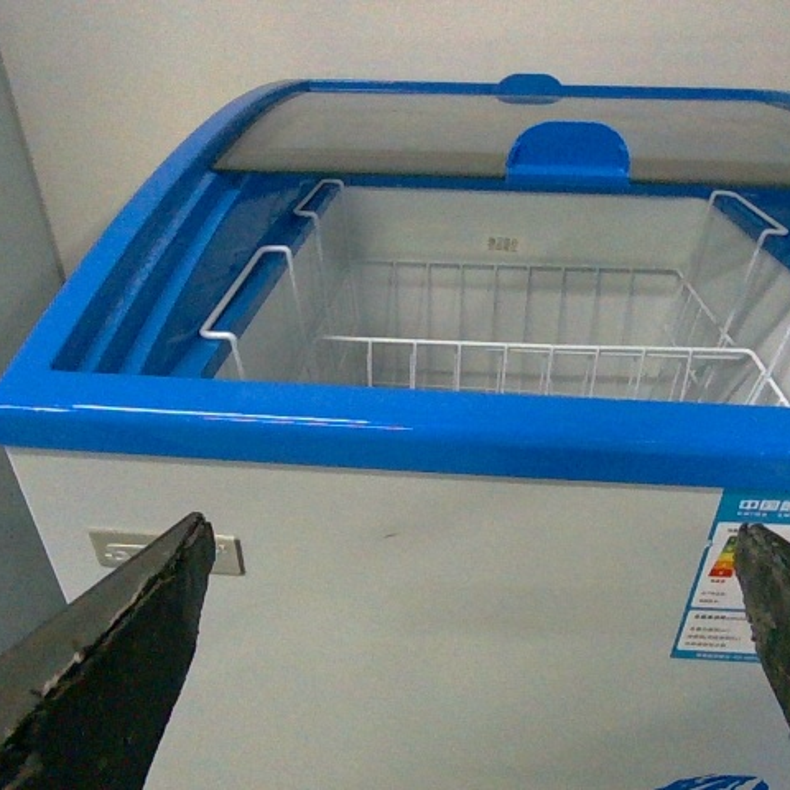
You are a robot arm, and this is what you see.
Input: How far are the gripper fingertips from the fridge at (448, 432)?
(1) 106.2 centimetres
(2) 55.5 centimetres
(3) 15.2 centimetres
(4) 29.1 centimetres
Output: 3
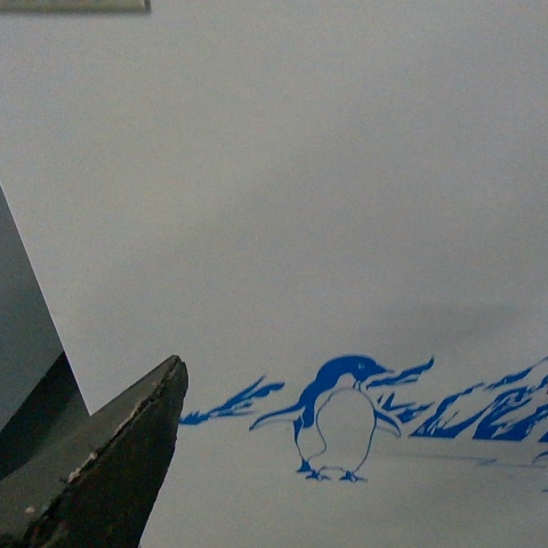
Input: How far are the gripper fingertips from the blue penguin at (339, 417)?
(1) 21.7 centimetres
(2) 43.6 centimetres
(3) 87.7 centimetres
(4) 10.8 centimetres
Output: 1
